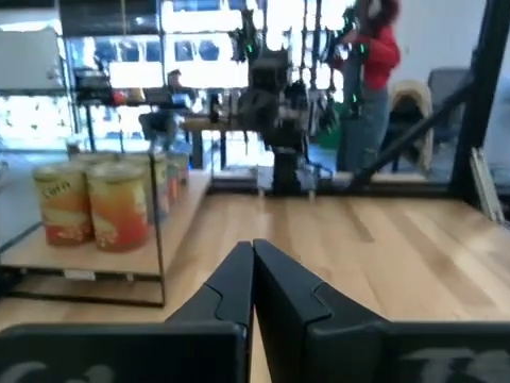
Operator: How wide does the hand have to open to take the small can seen at (58, 179), in inches? Reply in plain English.
Robot: Edge to edge, the small can seen at (58, 179) spans 2.3 inches.
Operator: What is the longest measurement of the small can seen at (58, 179), in inches? Reply in plain English.
Robot: From one end to the other, the small can seen at (58, 179) is roughly 4.0 inches.
Operator: Please tell me the depth of the low wooden shelf board seen at (30, 254) as seen from the camera. (Unit: inches) Reply in plain English.
Robot: The depth at the low wooden shelf board seen at (30, 254) is 16.5 inches.
